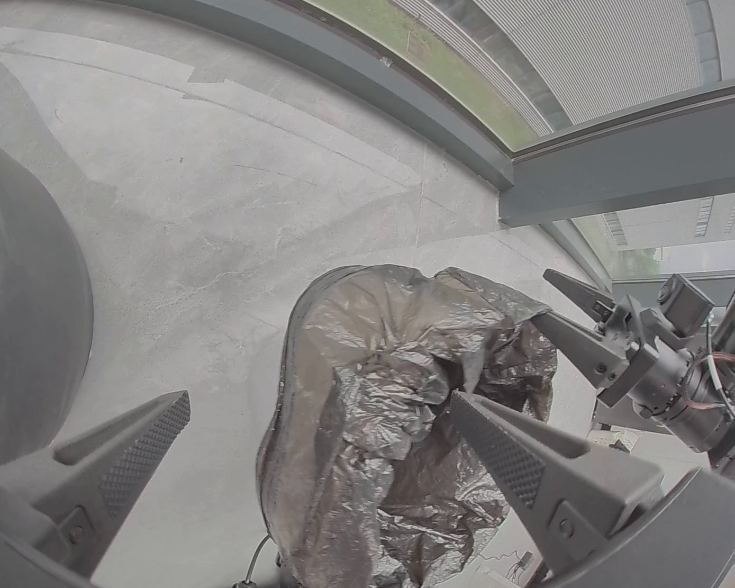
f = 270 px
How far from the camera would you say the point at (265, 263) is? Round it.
31 cm.
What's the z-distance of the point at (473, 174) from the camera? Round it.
55 cm.
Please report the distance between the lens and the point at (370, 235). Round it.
40 cm.
